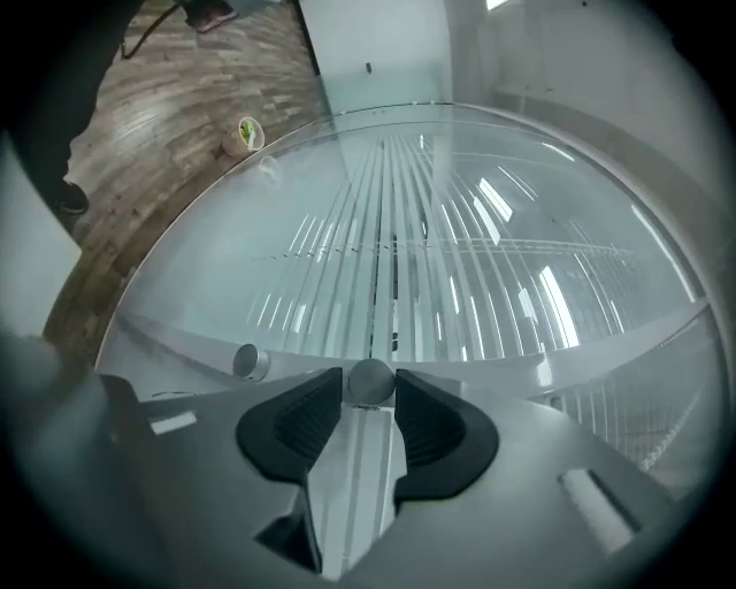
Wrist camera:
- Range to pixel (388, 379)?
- About 96 mm
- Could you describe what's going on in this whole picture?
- A wide fisheye view looks past a gripper with black fingers toward a shiny, pale surface covered in long stripes and bright reflections. To the left is a wood-look floor with a small pale container holding something green, and dark shapes sit along that edge. Light-coloured walls are visible at the top and right.
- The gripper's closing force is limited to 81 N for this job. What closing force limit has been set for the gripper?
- 81 N
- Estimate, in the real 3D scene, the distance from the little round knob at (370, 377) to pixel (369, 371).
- About 4 mm
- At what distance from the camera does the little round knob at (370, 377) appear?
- About 97 mm
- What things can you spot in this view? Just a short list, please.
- Black gripper fingers, round metal-looking knobs, a striped glossy surface, a pale container with something green, wood-look floor, pale walls
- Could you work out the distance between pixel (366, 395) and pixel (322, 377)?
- About 33 mm
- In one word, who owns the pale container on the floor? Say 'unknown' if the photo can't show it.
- Unknown
